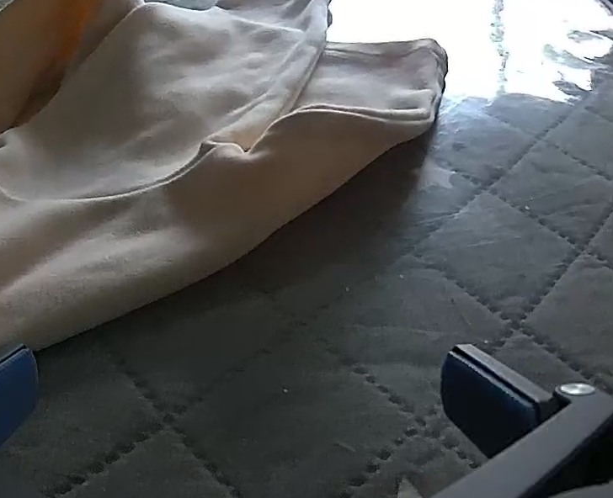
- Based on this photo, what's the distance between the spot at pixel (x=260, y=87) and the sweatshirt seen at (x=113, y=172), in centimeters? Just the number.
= 9.6
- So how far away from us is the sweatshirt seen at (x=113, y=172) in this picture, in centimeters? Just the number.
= 24.8
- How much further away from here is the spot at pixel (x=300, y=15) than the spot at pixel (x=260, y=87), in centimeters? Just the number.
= 7.1
